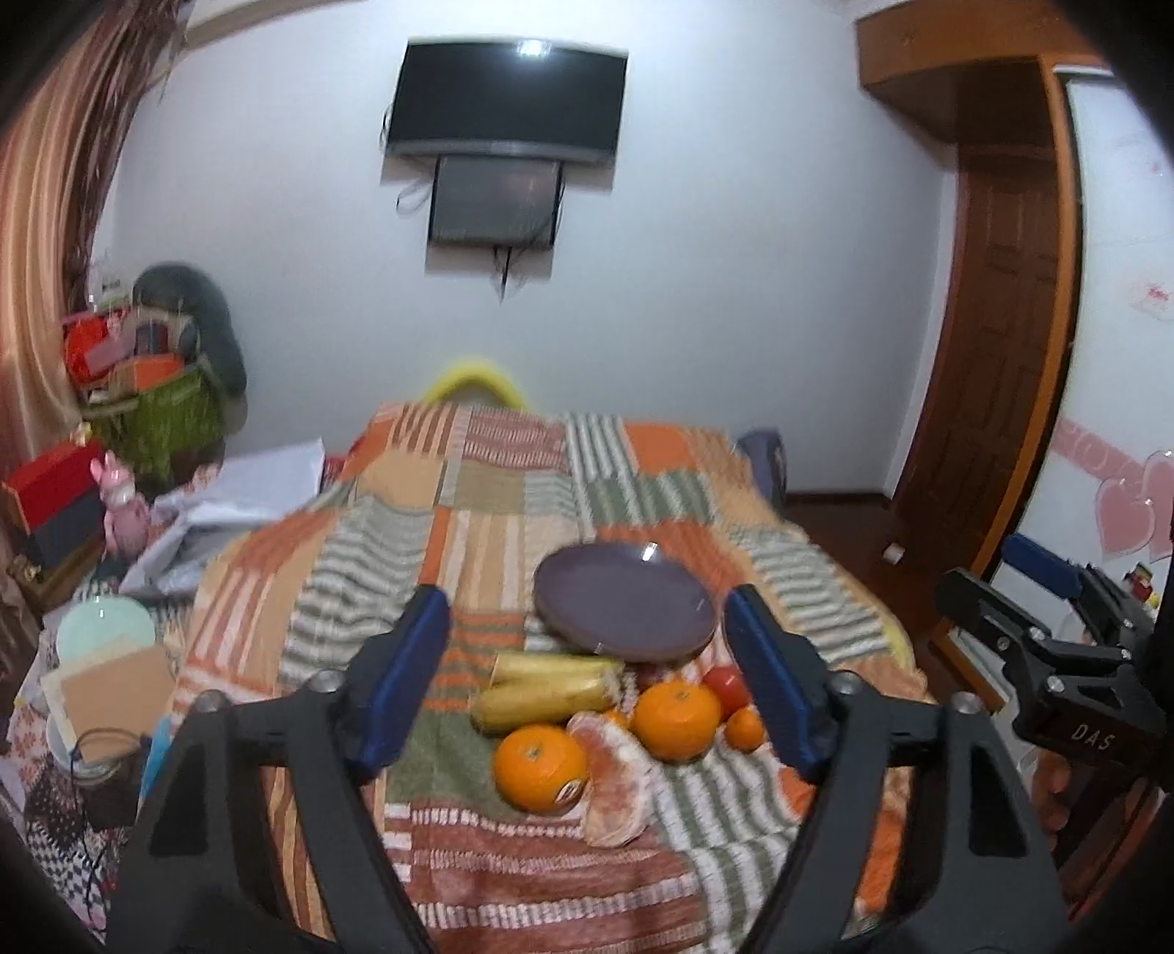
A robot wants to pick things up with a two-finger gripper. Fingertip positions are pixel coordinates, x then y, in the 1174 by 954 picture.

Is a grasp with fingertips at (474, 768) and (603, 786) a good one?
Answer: Yes

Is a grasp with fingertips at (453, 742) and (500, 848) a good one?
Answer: No

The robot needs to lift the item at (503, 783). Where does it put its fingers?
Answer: [[478, 767], [599, 782]]

